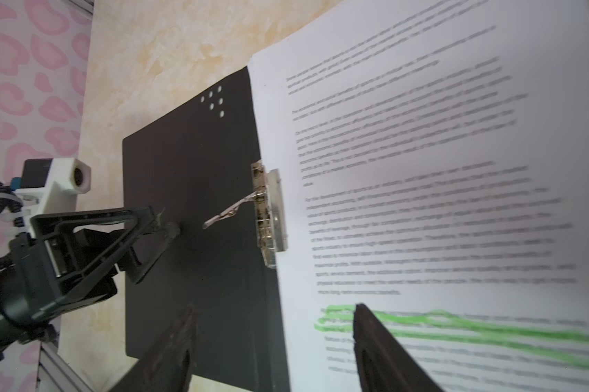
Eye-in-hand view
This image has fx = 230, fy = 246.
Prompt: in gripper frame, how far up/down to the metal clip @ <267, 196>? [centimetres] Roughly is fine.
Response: down 2cm

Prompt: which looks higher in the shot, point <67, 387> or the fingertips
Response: the fingertips

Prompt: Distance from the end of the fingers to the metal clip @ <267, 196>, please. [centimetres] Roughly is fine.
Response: around 13cm

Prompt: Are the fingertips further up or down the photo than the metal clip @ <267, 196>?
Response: down

